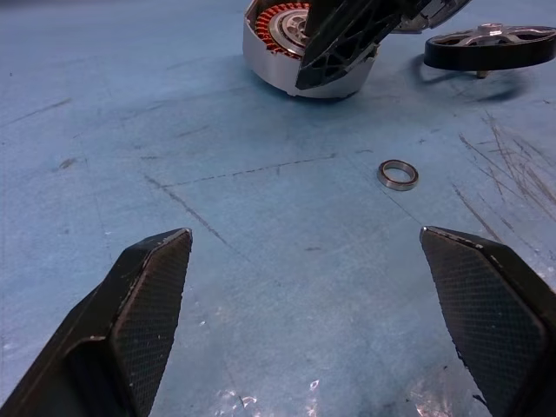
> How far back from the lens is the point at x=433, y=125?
215 millimetres
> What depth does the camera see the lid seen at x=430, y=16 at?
194 millimetres
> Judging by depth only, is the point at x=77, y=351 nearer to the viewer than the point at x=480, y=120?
yes
